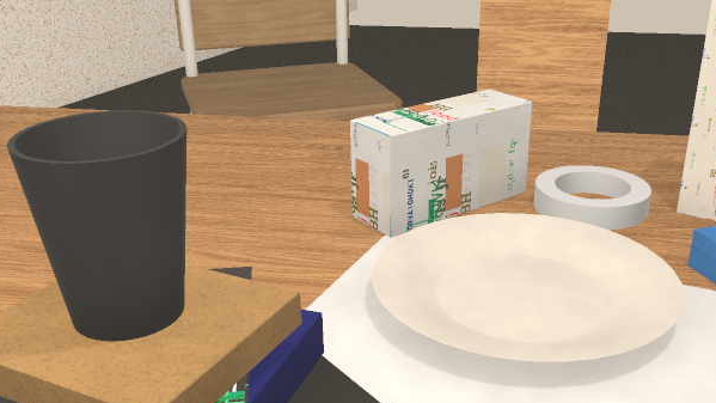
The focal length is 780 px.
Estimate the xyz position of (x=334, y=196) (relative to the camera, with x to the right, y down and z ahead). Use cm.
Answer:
(-2.5, -0.5, 83.5)

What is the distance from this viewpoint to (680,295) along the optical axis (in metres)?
0.580

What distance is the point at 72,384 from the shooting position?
37.4cm

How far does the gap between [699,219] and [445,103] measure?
10.94 inches

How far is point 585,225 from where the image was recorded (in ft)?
2.302

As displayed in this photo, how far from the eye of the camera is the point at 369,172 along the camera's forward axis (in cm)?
73.8

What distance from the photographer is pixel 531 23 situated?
6.068ft

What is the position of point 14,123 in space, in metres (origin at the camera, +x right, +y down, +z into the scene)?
(-0.470, -0.106, 1.099)

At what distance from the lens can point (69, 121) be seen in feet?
1.390

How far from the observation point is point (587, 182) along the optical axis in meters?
0.827

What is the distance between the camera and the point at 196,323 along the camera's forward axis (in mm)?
422
